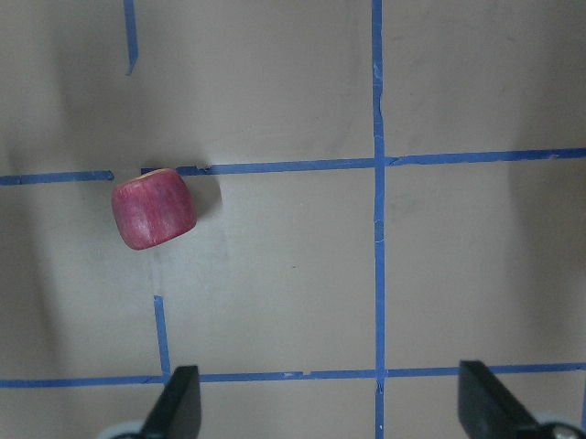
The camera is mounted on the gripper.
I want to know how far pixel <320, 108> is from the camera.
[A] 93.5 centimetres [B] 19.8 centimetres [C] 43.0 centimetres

[C] 43.0 centimetres

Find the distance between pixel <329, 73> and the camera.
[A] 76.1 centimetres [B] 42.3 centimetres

[B] 42.3 centimetres

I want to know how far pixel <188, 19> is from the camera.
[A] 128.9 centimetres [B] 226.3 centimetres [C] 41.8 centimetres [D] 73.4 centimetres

[C] 41.8 centimetres

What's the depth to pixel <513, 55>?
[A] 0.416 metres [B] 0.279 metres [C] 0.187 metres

[A] 0.416 metres

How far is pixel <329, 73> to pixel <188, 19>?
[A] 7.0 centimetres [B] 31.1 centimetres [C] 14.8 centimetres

[C] 14.8 centimetres

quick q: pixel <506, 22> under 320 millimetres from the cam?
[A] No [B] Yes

[A] No

